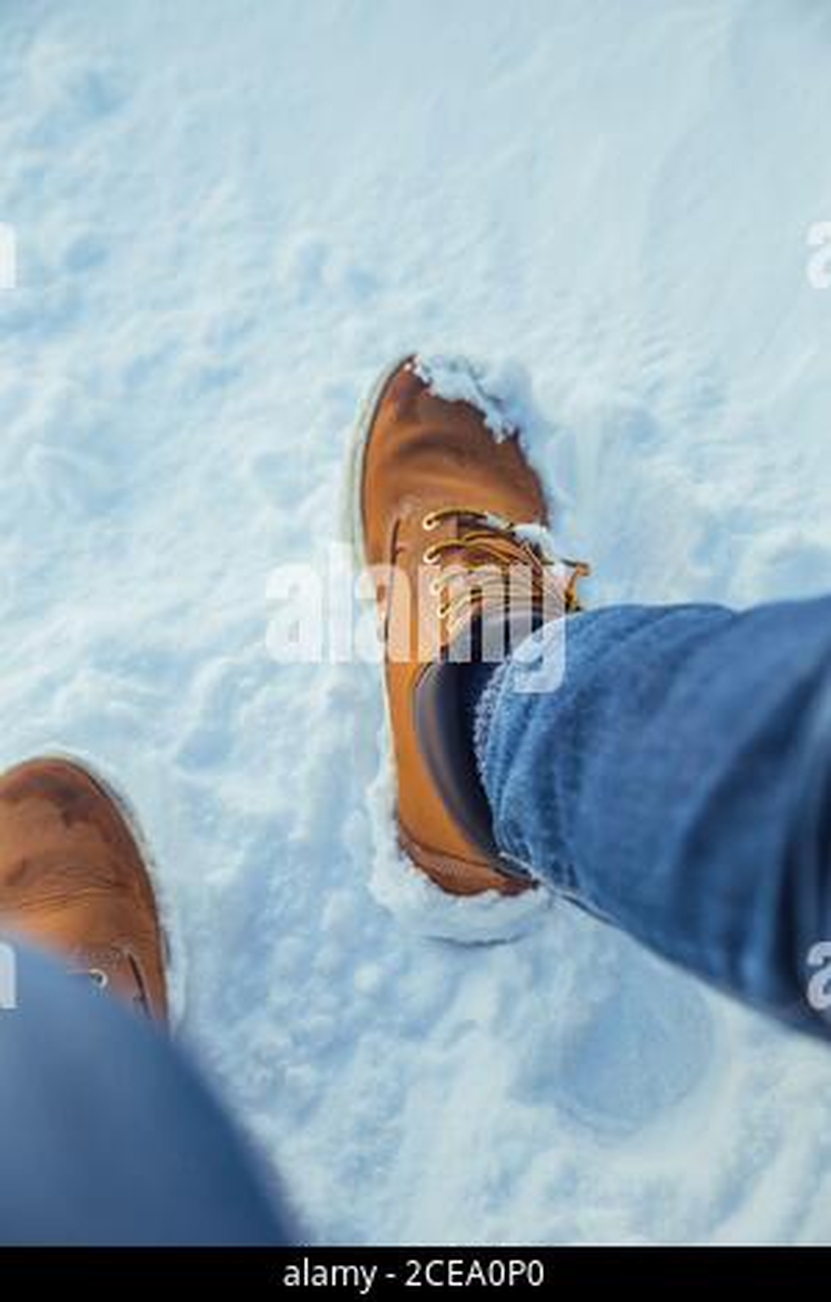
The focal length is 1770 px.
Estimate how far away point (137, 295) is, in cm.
104.4
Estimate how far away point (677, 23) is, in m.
1.046
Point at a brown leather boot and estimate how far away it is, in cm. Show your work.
Position in the image: (444, 602)
Edge pixels: (411, 358), (455, 890)
Size in pixels = √((455 - 411)² + (890 - 358)²) = 534 px
Actual size ≈ 29.0 cm
Distance = focal length × actual size / size in pixels = 1770 × 29.0 / 534 = 96.1 cm
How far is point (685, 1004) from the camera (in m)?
0.885
